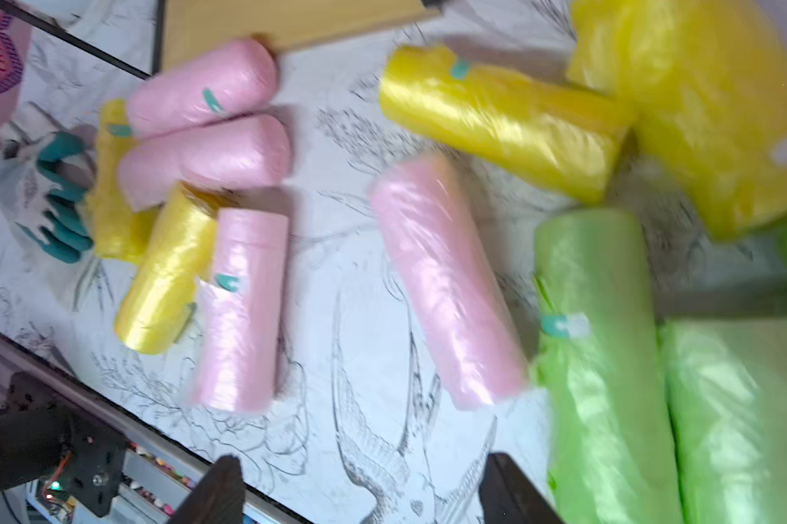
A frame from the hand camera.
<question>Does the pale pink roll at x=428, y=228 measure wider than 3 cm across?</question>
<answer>yes</answer>
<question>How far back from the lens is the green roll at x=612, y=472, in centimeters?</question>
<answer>19.1 cm</answer>
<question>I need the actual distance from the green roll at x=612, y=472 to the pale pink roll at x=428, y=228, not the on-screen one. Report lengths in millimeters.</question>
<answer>137 mm</answer>
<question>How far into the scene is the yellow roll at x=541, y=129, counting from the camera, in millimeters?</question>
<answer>214 mm</answer>
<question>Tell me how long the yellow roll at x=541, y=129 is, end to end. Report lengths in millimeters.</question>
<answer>136 mm</answer>
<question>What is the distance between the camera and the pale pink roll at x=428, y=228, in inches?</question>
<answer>9.5 in</answer>
